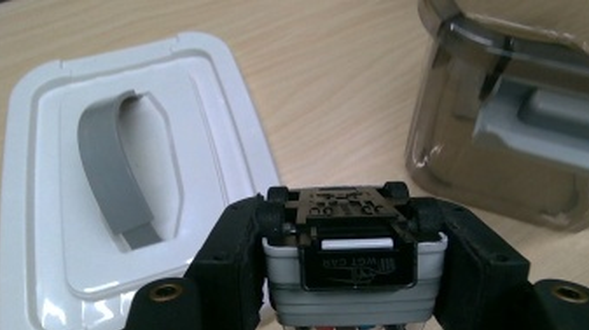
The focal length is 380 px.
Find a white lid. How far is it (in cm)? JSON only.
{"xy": [107, 175], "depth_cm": 21.0}
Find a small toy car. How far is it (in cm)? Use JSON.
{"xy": [345, 262], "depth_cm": 8.0}
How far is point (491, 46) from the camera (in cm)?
12.6
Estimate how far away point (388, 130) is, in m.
0.280
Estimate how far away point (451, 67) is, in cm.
16.1
